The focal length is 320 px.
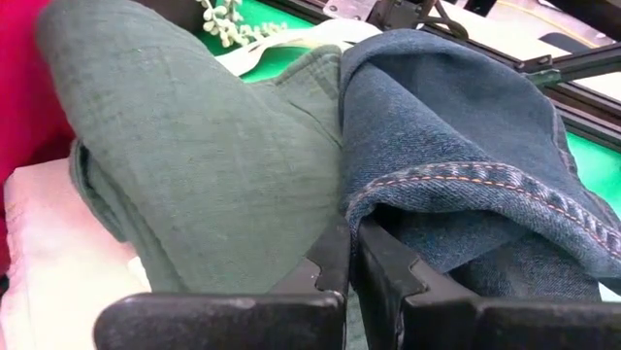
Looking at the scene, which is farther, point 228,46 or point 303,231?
point 228,46

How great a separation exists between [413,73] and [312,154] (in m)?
0.075

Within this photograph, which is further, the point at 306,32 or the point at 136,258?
the point at 306,32

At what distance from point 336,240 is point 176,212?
0.223ft

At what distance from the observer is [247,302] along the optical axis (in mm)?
35

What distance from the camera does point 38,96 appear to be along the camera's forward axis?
0.514 ft

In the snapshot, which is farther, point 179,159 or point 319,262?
point 179,159

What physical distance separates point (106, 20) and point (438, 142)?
15.2 centimetres

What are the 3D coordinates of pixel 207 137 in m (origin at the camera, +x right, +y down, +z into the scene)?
(-0.044, -0.017, 0.131)

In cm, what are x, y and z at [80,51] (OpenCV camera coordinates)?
(-10.0, -5.5, 13.4)

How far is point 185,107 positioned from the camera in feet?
0.435

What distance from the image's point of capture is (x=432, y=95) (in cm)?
16.7

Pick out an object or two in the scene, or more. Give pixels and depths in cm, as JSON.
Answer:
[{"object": "soft olive shirt", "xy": [194, 166], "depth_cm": 12.5}]

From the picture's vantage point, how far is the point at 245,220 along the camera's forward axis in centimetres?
12.4

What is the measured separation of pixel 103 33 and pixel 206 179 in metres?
0.083

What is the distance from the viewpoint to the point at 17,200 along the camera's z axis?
15.6 cm

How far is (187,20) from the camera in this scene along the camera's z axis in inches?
12.18

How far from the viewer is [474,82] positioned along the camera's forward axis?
16.9 cm
